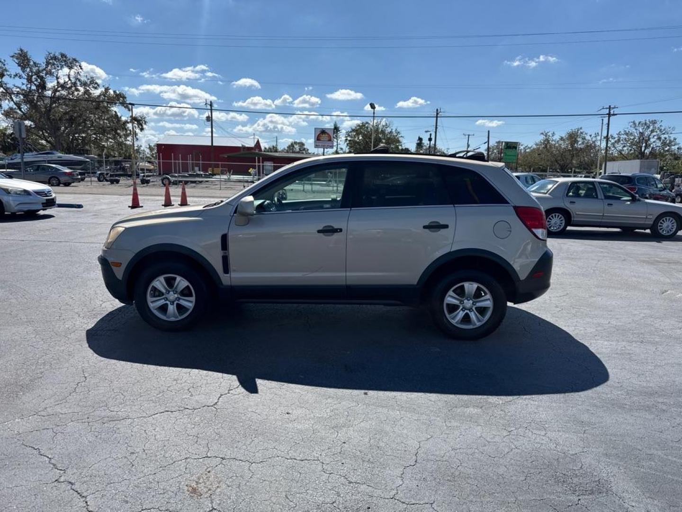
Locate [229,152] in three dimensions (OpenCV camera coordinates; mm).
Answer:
(-14850, -13715, 63188)

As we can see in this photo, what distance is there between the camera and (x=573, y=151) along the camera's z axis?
229 ft

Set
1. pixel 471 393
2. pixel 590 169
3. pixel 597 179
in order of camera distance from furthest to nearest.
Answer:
1. pixel 590 169
2. pixel 597 179
3. pixel 471 393

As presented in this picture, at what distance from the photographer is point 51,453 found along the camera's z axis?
2.89 metres

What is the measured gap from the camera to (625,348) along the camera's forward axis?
4773 mm

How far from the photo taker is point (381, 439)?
3.13m

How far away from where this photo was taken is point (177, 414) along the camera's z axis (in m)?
3.38

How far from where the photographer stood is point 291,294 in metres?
4.79

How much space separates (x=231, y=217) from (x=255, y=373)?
1568mm

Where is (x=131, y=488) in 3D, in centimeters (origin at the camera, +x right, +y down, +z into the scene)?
(-115, 127, 261)

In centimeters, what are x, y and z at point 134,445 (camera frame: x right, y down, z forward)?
(-130, 119, 299)

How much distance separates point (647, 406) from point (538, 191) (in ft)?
34.5

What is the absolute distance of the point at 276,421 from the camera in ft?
10.8

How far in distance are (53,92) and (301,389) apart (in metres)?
60.9

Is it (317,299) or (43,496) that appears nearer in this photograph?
(43,496)

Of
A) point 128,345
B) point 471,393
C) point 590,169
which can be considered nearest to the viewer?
point 471,393

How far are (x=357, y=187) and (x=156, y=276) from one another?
7.27 ft

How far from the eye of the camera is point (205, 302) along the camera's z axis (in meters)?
4.84

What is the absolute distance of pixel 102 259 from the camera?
493 centimetres

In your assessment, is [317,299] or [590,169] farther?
[590,169]

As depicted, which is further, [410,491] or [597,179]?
[597,179]

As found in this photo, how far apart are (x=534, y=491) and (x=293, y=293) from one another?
110 inches

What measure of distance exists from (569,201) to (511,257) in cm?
911
